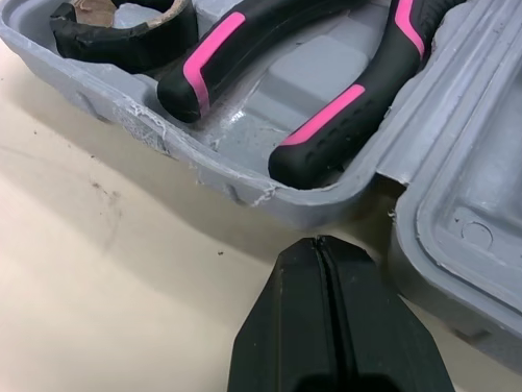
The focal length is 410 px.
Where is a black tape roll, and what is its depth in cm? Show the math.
Position in the image: (147, 46)
Endpoints: (57, 43), (194, 9)
Size in pixels = sqrt((194 - 57)^2 + (43 - 9)^2) = 141 px
Physical size ≈ 4.1 cm
Distance from the camera = focal length * physical size / size in pixels = 410 * 4.1 / 141 = 11.9 cm
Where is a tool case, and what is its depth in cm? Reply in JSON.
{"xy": [499, 140], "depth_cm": 10.7}
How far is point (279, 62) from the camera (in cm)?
13.1
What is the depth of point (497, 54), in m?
0.11
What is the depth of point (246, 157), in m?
0.11
